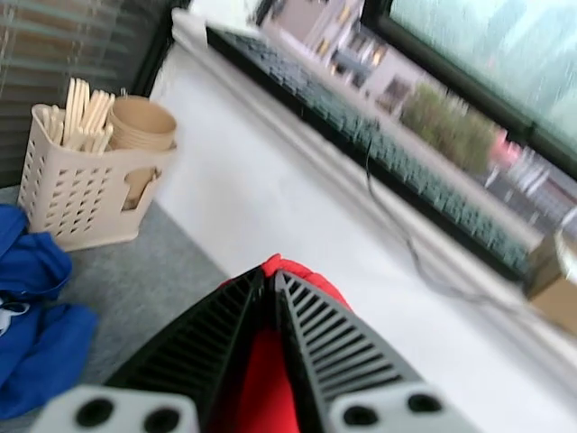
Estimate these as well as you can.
the spot at pixel 386,415-to-spot at pixel 463,312 depth gap (millimetres):
402
Euclidean the spot at pixel 511,69–the spot at pixel 463,312 (millimetres):
325
the spot at pixel 389,305 depth value (millimetres):
514
Distance (the spot at pixel 206,87, the spot at pixel 386,415) (millimetres):
571
Euclidean distance the spot at pixel 192,161 to the spot at pixel 389,305 (millimetres):
350
farther from viewpoint the spot at pixel 341,179 vs the spot at pixel 192,161:
spot at pixel 192,161
the spot at pixel 206,87 distance to camera (millimetres):
586
